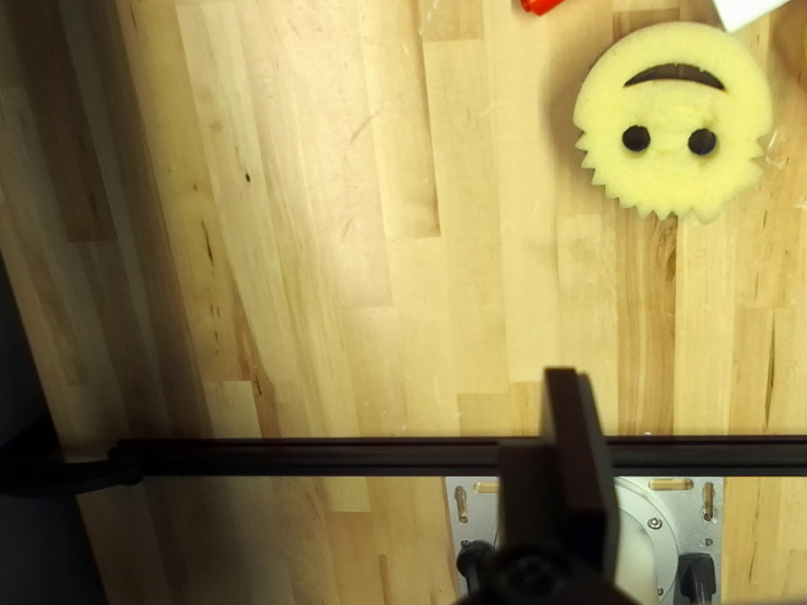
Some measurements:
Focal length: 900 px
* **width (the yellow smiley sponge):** 10.0 centimetres
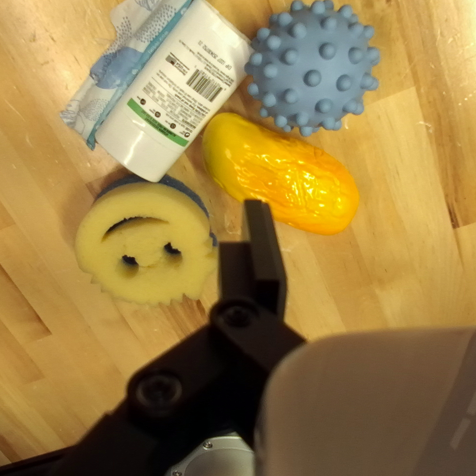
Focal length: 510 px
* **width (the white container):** 5.3 centimetres
